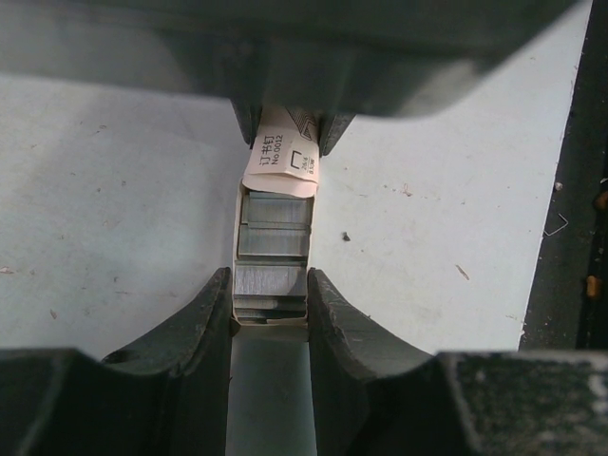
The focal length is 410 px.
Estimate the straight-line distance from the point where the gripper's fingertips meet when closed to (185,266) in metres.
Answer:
0.04

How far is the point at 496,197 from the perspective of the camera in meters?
0.18

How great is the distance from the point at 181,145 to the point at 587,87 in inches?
8.37

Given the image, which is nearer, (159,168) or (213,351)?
(213,351)

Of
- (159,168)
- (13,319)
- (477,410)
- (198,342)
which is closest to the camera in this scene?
(477,410)

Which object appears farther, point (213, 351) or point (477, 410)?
point (213, 351)

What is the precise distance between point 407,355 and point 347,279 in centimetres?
8.3

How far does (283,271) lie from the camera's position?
0.15m

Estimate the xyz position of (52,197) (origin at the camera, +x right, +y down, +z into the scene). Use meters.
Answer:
(-0.107, -0.013, 0.166)

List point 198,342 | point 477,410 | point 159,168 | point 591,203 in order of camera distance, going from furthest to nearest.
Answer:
point 591,203 > point 159,168 > point 198,342 > point 477,410

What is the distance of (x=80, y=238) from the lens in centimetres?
15.8

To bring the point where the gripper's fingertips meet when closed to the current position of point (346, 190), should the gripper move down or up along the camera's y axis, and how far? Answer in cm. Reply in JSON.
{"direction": "up", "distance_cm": 3.4}

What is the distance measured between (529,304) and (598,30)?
0.17 m

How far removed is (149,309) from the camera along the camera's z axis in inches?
5.83

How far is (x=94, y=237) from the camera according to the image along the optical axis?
0.16 meters

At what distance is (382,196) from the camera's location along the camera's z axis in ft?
0.57

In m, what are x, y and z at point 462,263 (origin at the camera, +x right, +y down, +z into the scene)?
(0.061, 0.014, 0.163)

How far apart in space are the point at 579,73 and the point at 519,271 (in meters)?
0.12

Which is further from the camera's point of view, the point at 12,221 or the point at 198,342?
the point at 12,221

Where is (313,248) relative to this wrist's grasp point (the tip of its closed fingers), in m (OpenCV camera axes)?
(0.016, -0.010, 0.013)

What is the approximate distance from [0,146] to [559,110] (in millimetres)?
259

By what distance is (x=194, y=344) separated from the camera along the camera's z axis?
79 mm

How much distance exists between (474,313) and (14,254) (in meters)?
0.18

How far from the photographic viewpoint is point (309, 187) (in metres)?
0.15

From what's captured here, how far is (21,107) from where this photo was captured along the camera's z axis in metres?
0.18

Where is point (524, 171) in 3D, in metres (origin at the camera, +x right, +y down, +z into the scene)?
(0.095, -0.024, 0.183)

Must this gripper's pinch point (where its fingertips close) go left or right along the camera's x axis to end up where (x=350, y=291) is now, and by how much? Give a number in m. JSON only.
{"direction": "right", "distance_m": 0.030}
